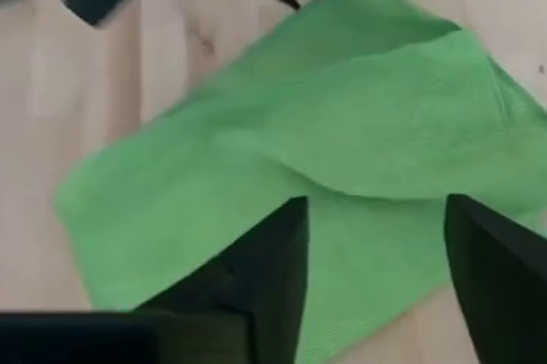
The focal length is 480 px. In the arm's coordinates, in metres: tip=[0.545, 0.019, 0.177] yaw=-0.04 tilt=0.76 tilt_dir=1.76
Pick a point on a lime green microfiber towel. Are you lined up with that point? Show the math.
Lime green microfiber towel: at (365, 115)
Spot straight below the gripper: (412, 278)
Error right in the image ≈ -0.024 m
Error up in the image ≈ 0.103 m
Image right, in the arm's axes = (cos(yaw), sin(yaw)) = (cos(-0.04), sin(-0.04)) = (0.999, -0.040)
Image up, in the arm's axes = (-sin(yaw), cos(yaw)) = (0.040, 0.999)
Move = error right × image right + error up × image up = -0.024 × (0.999, -0.040) + 0.103 × (0.040, 0.999) = (-0.020, 0.104) m
Goal = tip + move = (0.545, 0.019) + (-0.020, 0.104) = (0.525, 0.123) m
Length of the move = √((-0.020)² + 0.104²) = 0.106 m
Lined up (within 0.02 m)? 0.106 ≥ 0.02, so no
